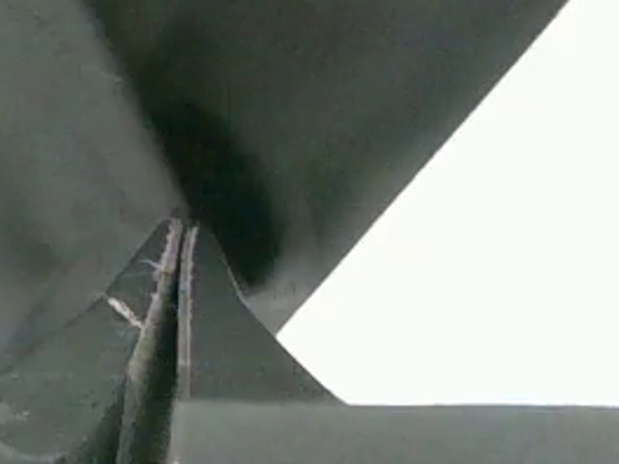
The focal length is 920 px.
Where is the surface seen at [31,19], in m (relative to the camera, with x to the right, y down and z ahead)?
(-0.064, -0.049, 0.204)

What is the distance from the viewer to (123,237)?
23.9 centimetres

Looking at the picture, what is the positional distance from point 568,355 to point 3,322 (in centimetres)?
16.3

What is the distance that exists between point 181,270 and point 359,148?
0.345ft

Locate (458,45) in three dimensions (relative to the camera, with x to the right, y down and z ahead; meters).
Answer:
(0.032, -0.040, 0.198)

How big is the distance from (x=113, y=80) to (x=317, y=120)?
49mm

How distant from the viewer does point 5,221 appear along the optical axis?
0.812ft

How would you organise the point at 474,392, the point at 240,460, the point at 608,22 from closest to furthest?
the point at 240,460, the point at 608,22, the point at 474,392

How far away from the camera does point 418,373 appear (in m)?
0.283

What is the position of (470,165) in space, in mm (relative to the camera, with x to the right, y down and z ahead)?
(38, -16, 222)

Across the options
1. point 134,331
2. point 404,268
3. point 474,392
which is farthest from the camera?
point 474,392

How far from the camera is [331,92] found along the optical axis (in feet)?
0.687

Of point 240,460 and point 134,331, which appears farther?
point 134,331

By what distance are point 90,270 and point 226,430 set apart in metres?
0.223

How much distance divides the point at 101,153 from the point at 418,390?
12.4cm

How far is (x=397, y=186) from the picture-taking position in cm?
22.9

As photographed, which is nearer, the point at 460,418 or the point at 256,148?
the point at 460,418

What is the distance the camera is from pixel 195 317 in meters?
0.103

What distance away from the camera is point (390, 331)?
270mm

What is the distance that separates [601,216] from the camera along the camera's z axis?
0.757 feet

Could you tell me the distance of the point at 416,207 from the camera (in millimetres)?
234

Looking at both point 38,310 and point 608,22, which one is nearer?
point 608,22

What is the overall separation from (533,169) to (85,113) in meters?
0.108
